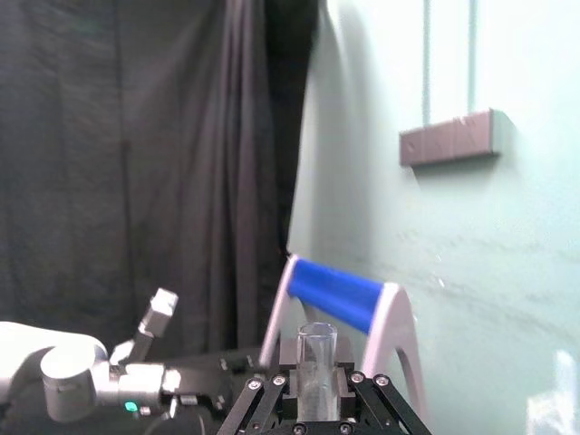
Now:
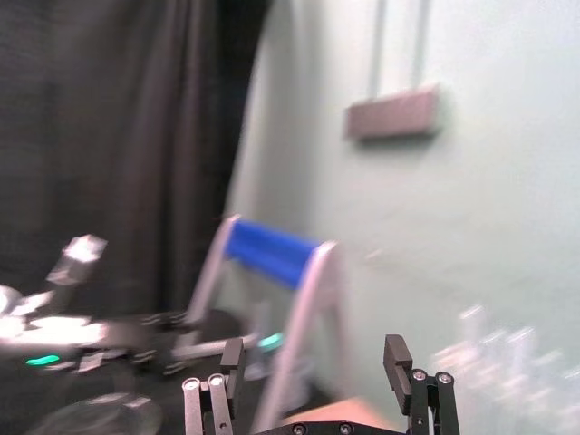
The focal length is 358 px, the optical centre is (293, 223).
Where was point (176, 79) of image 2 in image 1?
[232, 126]
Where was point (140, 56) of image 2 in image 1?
[199, 108]
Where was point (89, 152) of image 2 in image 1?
[158, 200]
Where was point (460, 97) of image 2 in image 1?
[522, 117]
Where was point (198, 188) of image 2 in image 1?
[259, 227]
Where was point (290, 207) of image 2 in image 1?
[349, 237]
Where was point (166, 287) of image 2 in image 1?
[233, 323]
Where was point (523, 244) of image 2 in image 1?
out of view
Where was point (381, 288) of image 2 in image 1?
[453, 320]
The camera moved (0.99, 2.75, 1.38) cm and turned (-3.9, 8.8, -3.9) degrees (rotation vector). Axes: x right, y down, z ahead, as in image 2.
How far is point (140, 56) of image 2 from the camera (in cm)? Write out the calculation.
In image 1: (199, 108)
Lens distortion: small
Corrected for the turn = (199, 108) rotated by (3.9, -8.8, 3.9) degrees = (144, 65)
Parallax in y = 65 − 56 = 9 px, too small to triangulate
Depth by eye ≈ 118.1 cm
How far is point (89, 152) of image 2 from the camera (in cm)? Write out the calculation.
In image 1: (158, 200)
Lens distortion: small
Corrected for the turn = (158, 200) rotated by (3.9, -8.8, 3.9) degrees = (92, 161)
Parallax in y = 161 − 152 = 9 px, too small to triangulate
Depth by eye ≈ 116.9 cm
